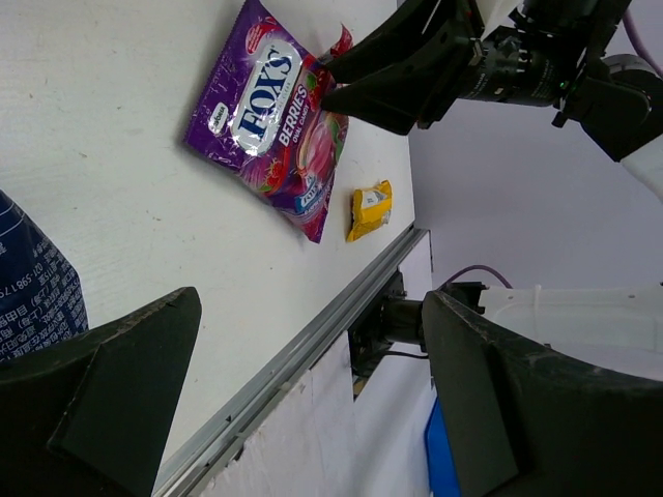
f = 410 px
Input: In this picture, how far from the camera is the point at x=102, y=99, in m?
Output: approximately 0.223 m
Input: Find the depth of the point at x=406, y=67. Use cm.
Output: approximately 30.7 cm
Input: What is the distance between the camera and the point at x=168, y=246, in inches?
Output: approximately 10.5 in
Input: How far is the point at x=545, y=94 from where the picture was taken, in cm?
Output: approximately 33.3 cm
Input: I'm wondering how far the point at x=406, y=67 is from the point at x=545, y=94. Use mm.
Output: approximately 124 mm
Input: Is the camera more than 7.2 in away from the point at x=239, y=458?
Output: yes
